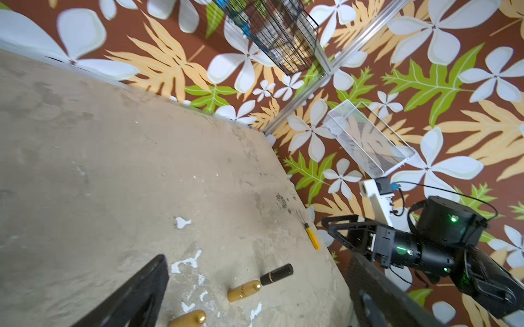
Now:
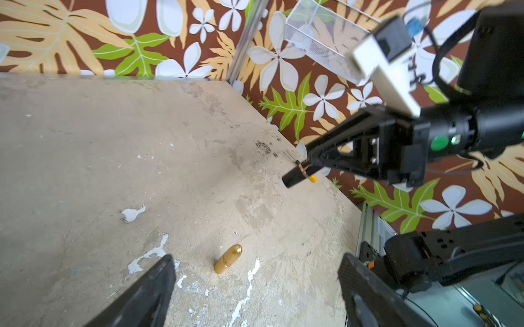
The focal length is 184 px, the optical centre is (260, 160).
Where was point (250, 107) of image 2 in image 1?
[277, 161]
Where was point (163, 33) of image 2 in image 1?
[235, 88]
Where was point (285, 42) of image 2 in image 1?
[321, 123]
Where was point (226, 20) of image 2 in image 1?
[280, 92]
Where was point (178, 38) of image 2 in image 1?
[243, 94]
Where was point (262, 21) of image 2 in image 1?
[307, 100]
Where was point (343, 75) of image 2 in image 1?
[362, 167]
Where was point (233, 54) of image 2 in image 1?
[276, 115]
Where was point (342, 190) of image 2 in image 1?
[339, 267]
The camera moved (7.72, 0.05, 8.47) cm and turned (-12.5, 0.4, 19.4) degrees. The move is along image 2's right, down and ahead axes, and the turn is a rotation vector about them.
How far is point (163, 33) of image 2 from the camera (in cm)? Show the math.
Match in image 1: (235, 88)
Lens distortion: small, but non-square pixels can throw off triangulation
Depth by eye ≈ 50.8 cm
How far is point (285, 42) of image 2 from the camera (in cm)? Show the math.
Match in image 1: (321, 123)
Lens distortion: small, but non-square pixels can throw off triangulation
Depth by eye ≈ 68.2 cm
